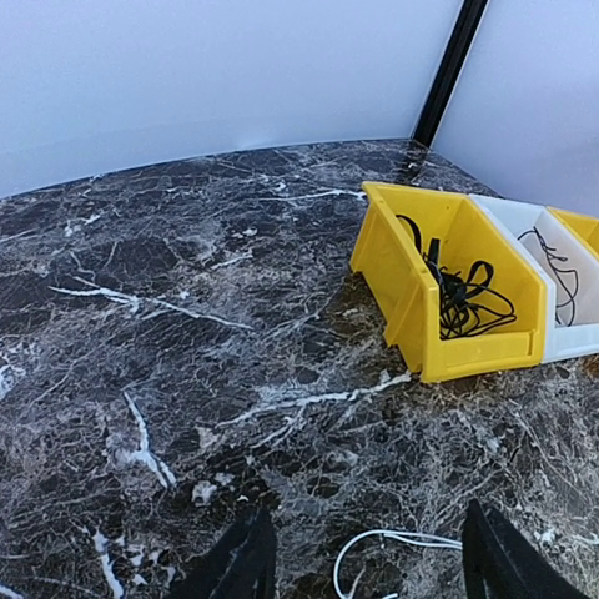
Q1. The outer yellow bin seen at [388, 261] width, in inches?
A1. About 6.2 in.

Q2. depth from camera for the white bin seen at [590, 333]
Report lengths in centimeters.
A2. I'd estimate 36.5 cm.

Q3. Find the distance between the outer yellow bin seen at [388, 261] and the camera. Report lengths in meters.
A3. I'd say 0.347 m.

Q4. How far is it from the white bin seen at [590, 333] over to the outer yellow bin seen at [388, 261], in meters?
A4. 0.206 m or so.

